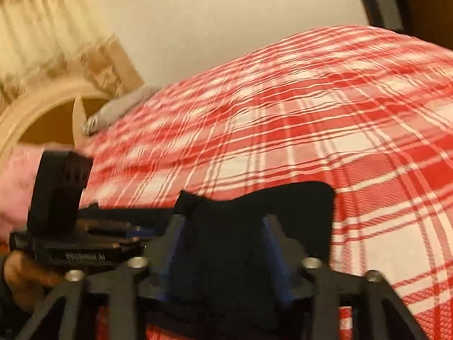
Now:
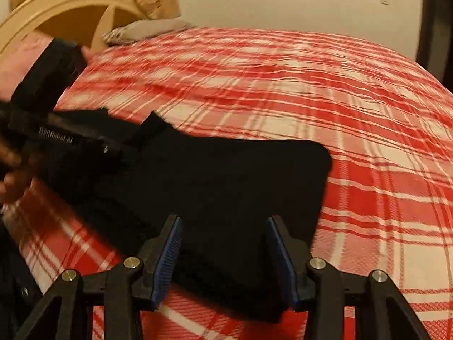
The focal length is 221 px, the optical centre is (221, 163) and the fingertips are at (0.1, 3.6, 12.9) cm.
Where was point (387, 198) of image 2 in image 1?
[342, 196]
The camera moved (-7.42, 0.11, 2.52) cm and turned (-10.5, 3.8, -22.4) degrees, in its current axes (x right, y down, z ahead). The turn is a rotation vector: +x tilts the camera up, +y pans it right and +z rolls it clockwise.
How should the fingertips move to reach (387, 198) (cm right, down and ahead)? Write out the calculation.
In image 1: (342, 196)
Lens distortion: too large to triangulate
Estimated depth ~ 16.5 cm
Right of the camera ~ 15.9 cm
Down from the camera ~ 3.4 cm
From the fingertips = (right, down, depth) - fingertips = (15.9, 3.4, 16.5) - (0.1, 3.6, 12.9) = (15.8, -0.2, 3.6) cm
Is that point where the fingertips would close? no
